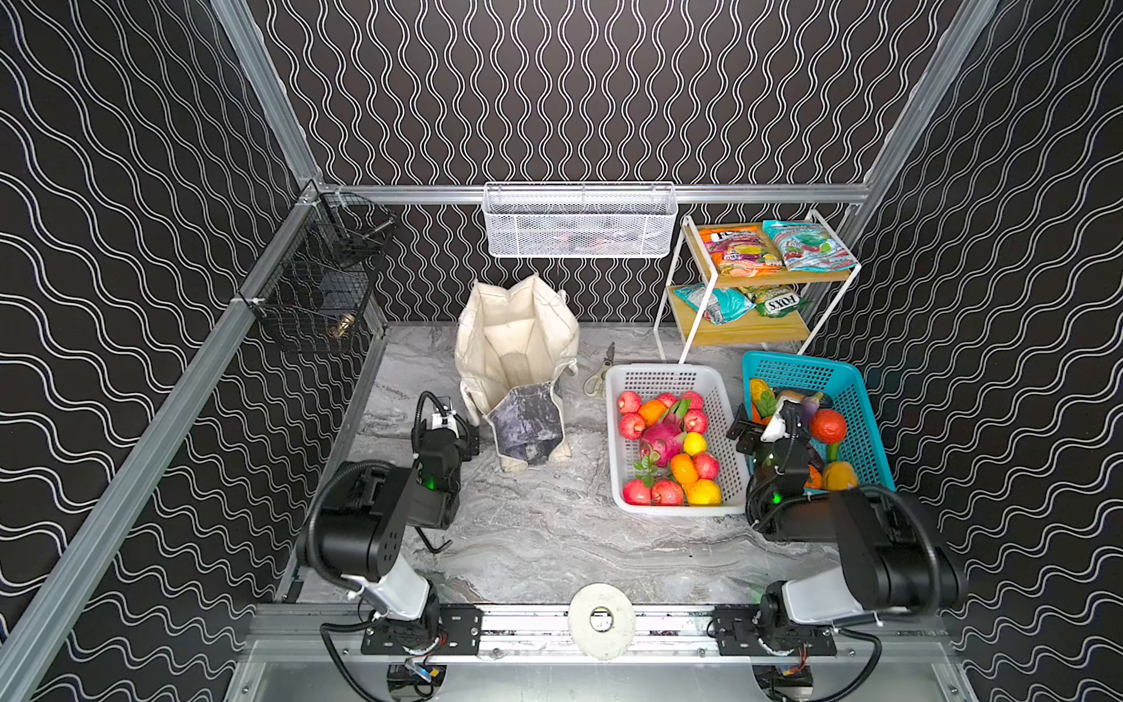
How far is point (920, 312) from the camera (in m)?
0.810
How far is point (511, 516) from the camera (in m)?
0.890
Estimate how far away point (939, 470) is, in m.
0.768
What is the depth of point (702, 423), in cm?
96.1
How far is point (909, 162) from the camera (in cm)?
86.3
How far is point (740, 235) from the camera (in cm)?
88.0
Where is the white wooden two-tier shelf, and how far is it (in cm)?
(761, 280), 83.8 cm
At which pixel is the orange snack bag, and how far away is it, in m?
(737, 252), 0.841 m
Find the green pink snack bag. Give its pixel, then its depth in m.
(804, 247), 0.862 m
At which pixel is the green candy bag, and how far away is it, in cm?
(773, 302), 101.9 cm
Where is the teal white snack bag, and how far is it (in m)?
(724, 304), 1.010 m
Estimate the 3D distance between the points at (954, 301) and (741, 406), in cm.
70.8
